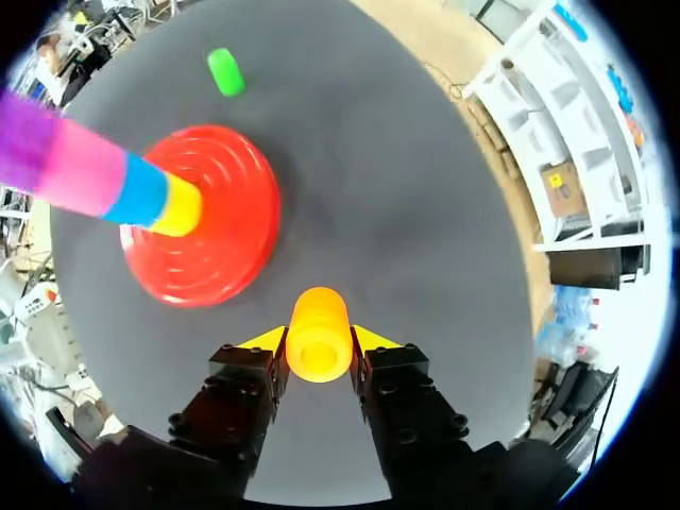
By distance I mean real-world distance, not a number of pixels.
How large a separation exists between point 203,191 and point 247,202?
0.042 m

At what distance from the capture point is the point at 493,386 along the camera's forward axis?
0.202 meters

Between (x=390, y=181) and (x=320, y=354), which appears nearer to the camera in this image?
(x=320, y=354)

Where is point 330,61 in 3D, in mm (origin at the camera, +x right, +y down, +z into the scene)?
(4, -221, 196)

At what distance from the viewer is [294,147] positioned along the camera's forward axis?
7.59 inches

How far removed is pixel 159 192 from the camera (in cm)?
11.0

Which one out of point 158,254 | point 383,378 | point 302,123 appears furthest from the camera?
point 302,123

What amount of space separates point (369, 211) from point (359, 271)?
53 millimetres

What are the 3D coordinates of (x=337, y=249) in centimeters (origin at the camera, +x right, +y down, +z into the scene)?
(0.9, 0.1, 19.3)

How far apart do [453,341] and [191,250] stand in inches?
10.58

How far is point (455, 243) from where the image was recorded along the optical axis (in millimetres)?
199

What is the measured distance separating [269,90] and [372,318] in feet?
0.835

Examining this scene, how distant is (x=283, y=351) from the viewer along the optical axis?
9.2cm

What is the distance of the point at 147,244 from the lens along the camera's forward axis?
0.524 feet

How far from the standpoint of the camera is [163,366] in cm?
18.0

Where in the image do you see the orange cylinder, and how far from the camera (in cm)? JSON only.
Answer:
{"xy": [319, 319], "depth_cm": 9.8}

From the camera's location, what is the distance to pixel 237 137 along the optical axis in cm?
17.0

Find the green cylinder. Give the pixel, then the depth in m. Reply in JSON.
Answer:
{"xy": [225, 70], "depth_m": 0.152}

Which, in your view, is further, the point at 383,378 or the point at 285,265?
the point at 285,265
